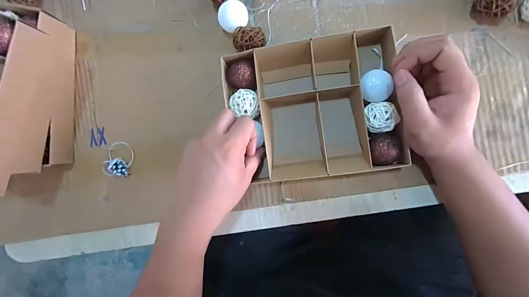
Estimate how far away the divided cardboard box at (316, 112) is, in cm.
34.8
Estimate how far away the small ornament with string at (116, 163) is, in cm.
39.2
